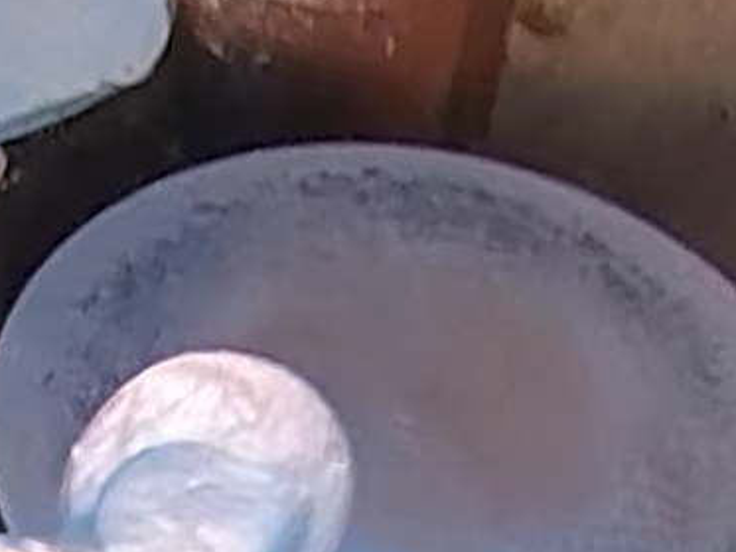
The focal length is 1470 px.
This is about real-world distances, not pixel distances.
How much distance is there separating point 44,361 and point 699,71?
0.837 meters

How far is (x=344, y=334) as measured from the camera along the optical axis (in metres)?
0.683

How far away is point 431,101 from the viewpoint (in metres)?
1.215

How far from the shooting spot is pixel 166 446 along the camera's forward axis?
49.0 centimetres

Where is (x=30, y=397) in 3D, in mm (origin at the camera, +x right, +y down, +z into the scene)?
(-149, 54, 642)

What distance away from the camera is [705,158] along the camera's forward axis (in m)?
1.361

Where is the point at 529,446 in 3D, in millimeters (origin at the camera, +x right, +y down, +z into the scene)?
(68, 73, 637)

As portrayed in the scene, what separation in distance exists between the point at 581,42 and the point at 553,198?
2.024 feet

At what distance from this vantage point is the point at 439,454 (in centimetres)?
62.9

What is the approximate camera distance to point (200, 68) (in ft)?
3.796

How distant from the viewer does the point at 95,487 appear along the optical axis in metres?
0.479

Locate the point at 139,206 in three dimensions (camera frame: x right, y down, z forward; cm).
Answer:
(-11.5, -3.5, 73.0)

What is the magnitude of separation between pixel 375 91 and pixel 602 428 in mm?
540

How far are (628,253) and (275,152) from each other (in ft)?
0.617

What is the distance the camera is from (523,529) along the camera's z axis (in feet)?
1.980

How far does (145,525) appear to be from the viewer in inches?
18.11

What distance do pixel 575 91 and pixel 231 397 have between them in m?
0.953
